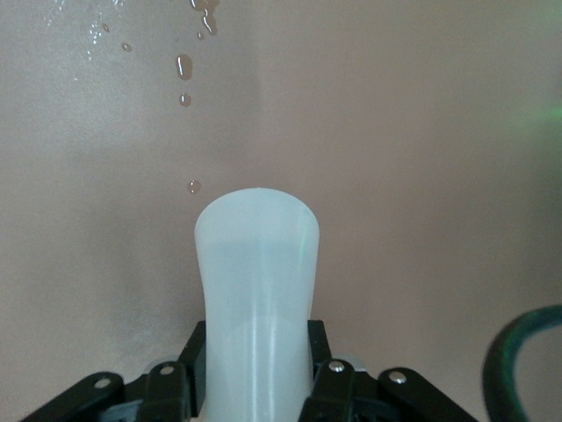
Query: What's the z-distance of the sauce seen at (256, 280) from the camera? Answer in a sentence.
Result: The estimated depth of the sauce seen at (256, 280) from the camera is 0.139 m.
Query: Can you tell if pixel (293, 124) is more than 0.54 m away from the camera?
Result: no
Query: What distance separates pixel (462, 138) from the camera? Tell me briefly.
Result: Pixel (462, 138) appears at a camera distance of 0.406 m.
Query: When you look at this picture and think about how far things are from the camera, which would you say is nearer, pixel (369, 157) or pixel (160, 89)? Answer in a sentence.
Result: Checking pixel (369, 157) against pixel (160, 89), the one with less depth is pixel (160, 89).
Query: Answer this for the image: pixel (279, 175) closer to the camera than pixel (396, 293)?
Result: yes
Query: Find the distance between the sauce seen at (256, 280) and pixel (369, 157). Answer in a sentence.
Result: In the real scene, the sauce seen at (256, 280) and pixel (369, 157) are separated by 0.257 m, point to point.
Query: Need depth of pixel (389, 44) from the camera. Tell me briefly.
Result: Pixel (389, 44) has a depth from the camera of 0.341 m.
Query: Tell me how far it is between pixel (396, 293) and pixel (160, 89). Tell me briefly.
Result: distance from pixel (396, 293) to pixel (160, 89) is roughly 0.342 m
